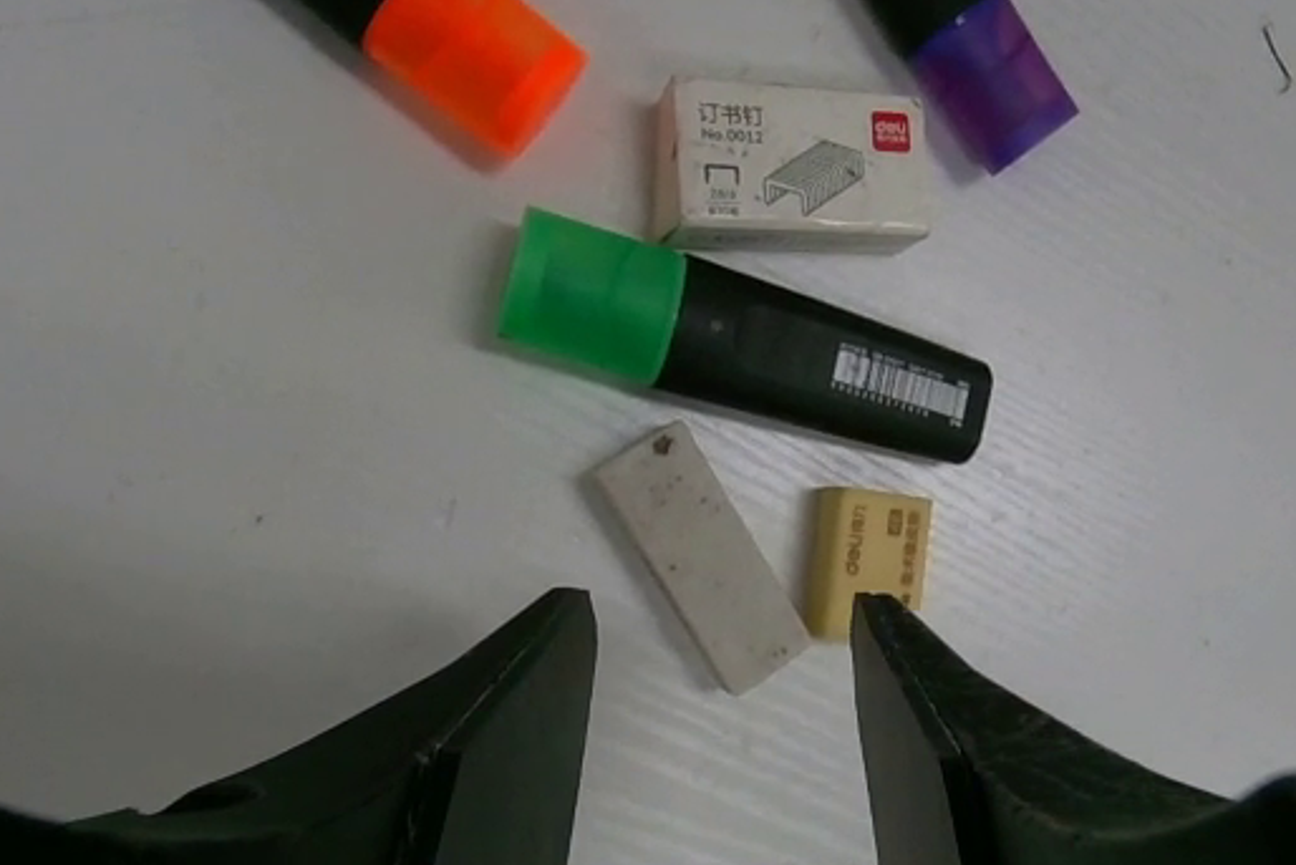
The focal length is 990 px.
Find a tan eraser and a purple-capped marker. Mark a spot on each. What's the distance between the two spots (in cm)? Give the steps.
Tan eraser: at (868, 558), depth: about 20.5 cm
Purple-capped marker: at (954, 11), depth: about 20.7 cm
Difference across the image: about 11.7 cm
Depth difference = 20.7 - 20.5 = 0.2 cm
Distance = sqrt(difference across the image^2 + depth difference^2) = sqrt(11.7^2 + 0.2^2) = 11.7 cm
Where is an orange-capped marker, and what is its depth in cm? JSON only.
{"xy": [462, 49], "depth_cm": 17.7}
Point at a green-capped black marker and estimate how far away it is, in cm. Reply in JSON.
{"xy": [727, 339], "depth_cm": 19.3}
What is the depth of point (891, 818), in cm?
10.7
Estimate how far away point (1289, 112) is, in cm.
25.5
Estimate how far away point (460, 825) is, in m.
0.085
